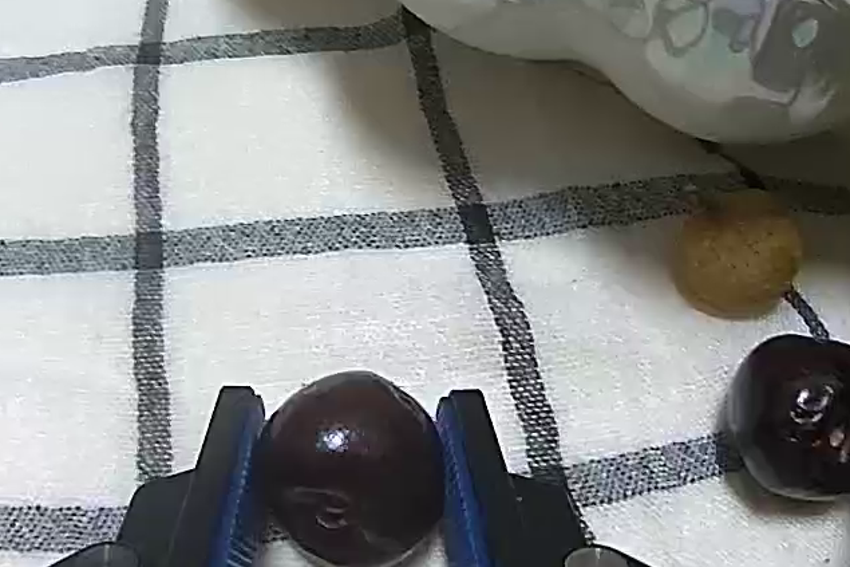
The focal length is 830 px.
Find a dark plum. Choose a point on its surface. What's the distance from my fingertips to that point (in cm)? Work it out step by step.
Where the fingertips would meet: pixel (348, 419), depth ≈ 13.1 cm
Dark plum: pixel (347, 464), depth ≈ 10.2 cm
Forward = object depth − fingertip depth = 10.2 − 13.1 = -2.9 cm
Right of the fingertips ≈ 0.0 cm
Down from the fingertips ≈ -0.2 cm
Distance = √(forward² + right² + down²) = √((-2.9)² + 0.0² + (-0.2)²) = 2.9 cm
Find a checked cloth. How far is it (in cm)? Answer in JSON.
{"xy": [35, 137], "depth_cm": 16.9}
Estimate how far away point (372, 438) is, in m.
0.10
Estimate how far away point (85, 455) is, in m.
0.13
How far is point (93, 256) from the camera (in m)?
0.15
